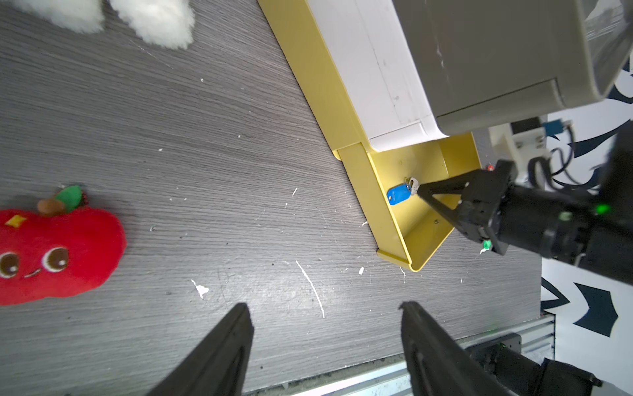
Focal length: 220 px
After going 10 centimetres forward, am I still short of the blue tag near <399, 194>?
Yes.
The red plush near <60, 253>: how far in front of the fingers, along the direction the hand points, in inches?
1.9 inches.
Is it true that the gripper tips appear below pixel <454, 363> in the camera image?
No.
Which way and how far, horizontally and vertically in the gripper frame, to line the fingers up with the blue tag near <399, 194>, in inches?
It's 4.5 inches to the right and 2.6 inches down in the gripper's frame.
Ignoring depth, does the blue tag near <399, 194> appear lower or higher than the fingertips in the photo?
In the photo, the blue tag near <399, 194> appears higher than the fingertips.
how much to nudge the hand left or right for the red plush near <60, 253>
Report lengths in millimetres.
Should be 169 millimetres to the left.
